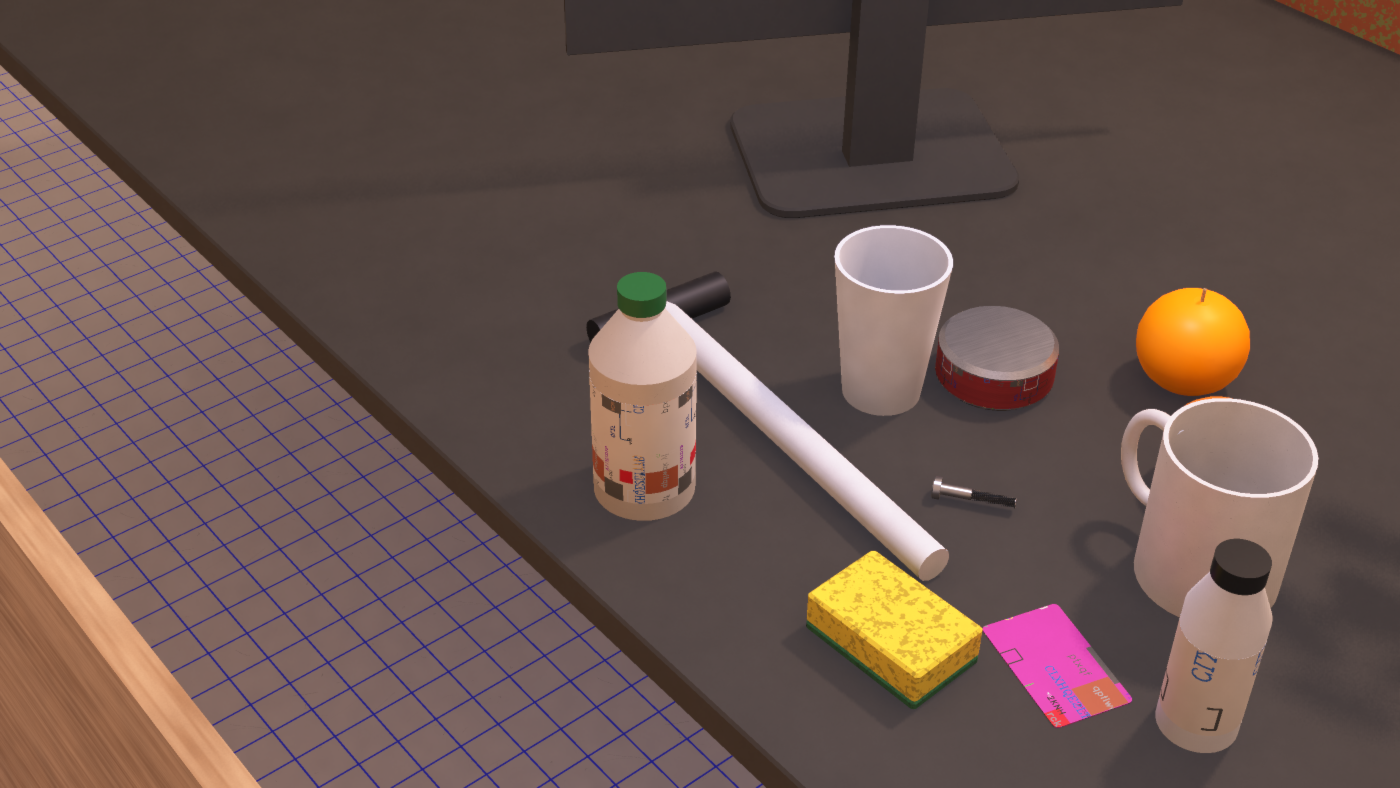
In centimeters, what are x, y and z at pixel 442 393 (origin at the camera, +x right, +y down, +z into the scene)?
(-18.3, 0.0, 125.6)

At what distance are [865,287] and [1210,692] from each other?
0.345 m

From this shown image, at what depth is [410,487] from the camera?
6.859 ft

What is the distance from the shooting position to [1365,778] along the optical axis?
999 mm

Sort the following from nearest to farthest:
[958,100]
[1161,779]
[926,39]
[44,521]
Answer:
[44,521] < [1161,779] < [958,100] < [926,39]

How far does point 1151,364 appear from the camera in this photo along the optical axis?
123.8 cm

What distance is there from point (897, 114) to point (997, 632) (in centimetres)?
52.6

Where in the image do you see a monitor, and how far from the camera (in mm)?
(881, 101), 1439 mm

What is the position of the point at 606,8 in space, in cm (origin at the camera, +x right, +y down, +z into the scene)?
(-7.2, -29.9, 137.1)

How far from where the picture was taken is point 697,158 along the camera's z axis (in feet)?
4.924

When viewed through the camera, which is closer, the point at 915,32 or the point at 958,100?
the point at 915,32

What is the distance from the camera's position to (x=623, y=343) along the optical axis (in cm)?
108.4

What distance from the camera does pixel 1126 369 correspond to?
4.213 feet

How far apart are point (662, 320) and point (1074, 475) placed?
1.027ft

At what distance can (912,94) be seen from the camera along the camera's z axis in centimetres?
144.1

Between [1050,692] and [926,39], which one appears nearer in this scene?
[1050,692]

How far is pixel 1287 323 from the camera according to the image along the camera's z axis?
132.9 cm

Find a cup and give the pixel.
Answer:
[888,319]

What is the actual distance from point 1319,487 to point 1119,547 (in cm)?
15.7
